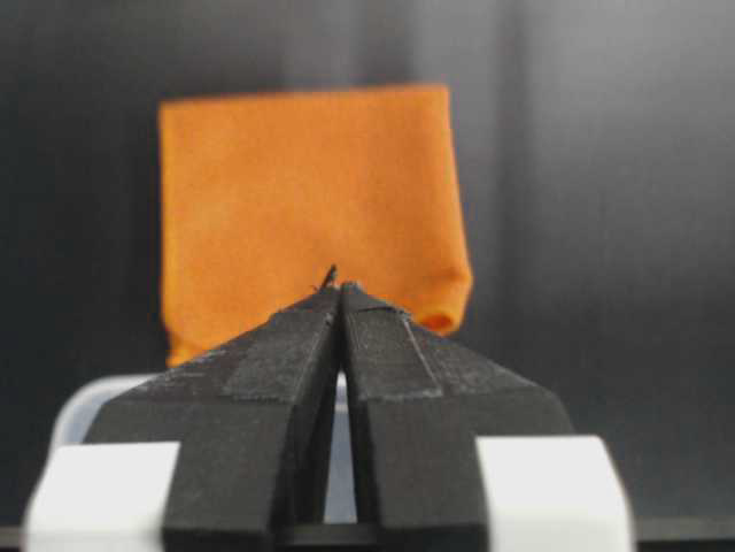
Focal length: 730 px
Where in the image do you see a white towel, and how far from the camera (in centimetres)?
I can't find the white towel in this picture.
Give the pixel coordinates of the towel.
310,183
